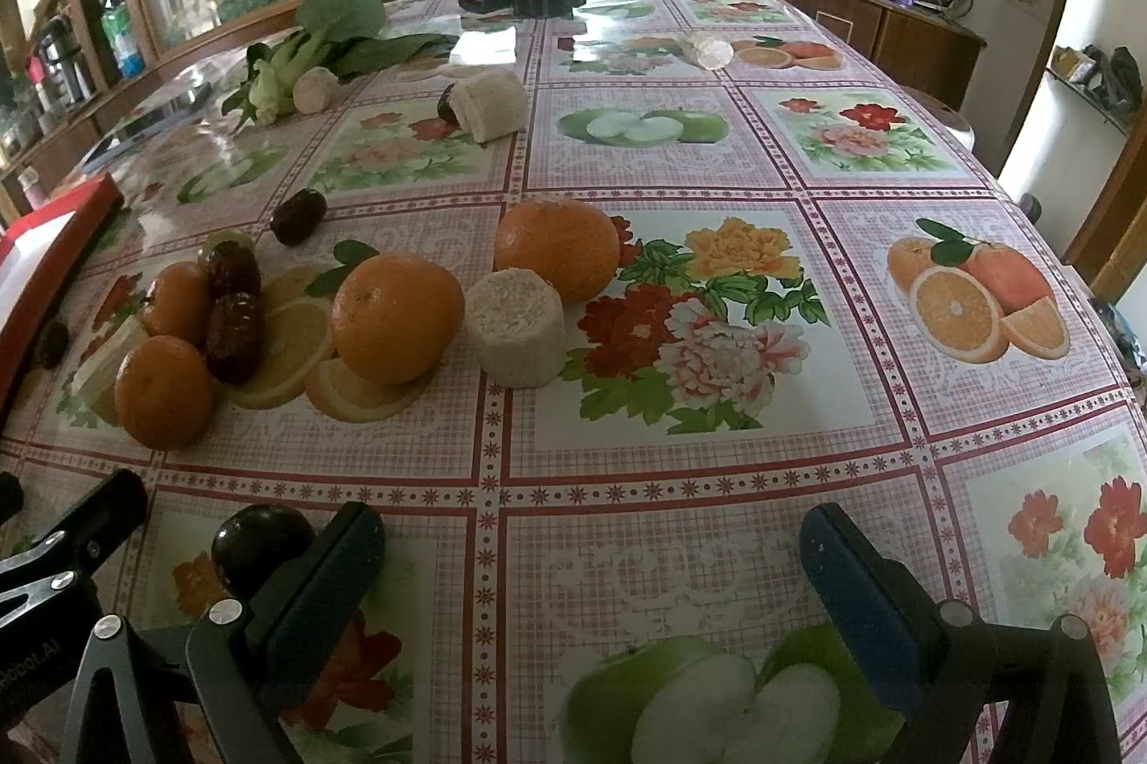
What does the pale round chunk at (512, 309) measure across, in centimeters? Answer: 2.4 centimeters.
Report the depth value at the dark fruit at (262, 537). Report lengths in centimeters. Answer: 8.7 centimeters.
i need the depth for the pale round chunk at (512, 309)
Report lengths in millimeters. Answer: 119 millimeters.
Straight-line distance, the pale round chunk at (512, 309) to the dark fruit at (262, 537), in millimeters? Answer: 81 millimeters.
